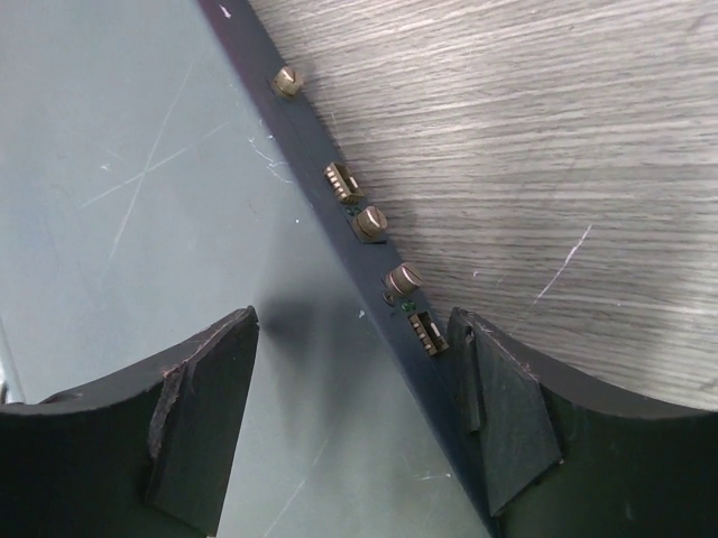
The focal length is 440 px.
The estimated depth of the spot at (377,240) from the camera is 16.2 centimeters.
The spot at (245,443) lies at roughly 16.5 centimeters from the camera.
The z-distance from the camera to the spot at (386,254) is 16.2 centimeters.
Depth comparison of the spot at (526,271) and the spot at (89,103): the farther is the spot at (89,103).
Weighing the spot at (521,121) against the spot at (189,512) for camera distance, the nearer is the spot at (189,512).
